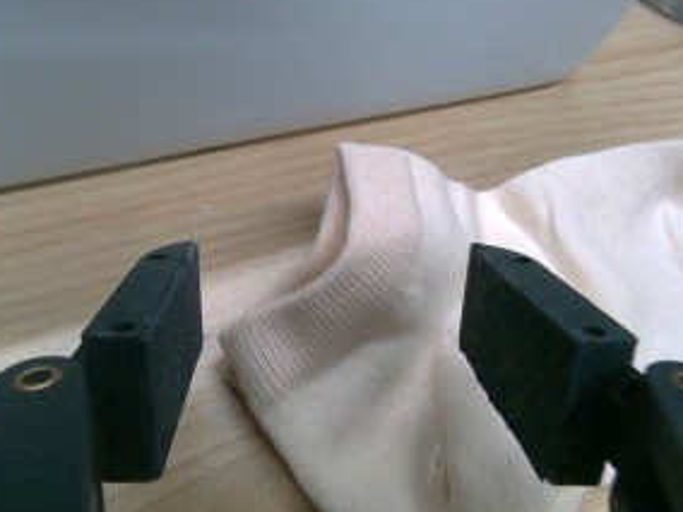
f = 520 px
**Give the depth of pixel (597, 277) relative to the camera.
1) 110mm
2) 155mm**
2) 155mm

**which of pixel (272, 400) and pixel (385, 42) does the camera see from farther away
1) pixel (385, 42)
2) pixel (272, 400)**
1) pixel (385, 42)

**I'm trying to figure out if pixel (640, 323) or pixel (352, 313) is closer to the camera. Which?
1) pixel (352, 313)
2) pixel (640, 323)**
1) pixel (352, 313)

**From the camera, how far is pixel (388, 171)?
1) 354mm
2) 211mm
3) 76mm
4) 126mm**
4) 126mm

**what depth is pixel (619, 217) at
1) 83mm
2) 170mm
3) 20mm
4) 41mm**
2) 170mm

